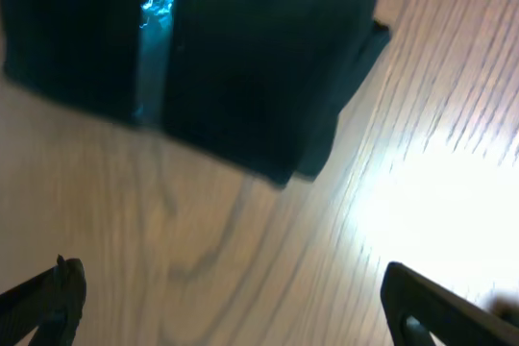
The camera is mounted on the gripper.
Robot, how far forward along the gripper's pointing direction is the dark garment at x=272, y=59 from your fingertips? 8.8 centimeters along the approach axis.
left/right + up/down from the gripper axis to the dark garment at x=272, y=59 The gripper should go 1.9 centimeters right and 5.8 centimeters up.
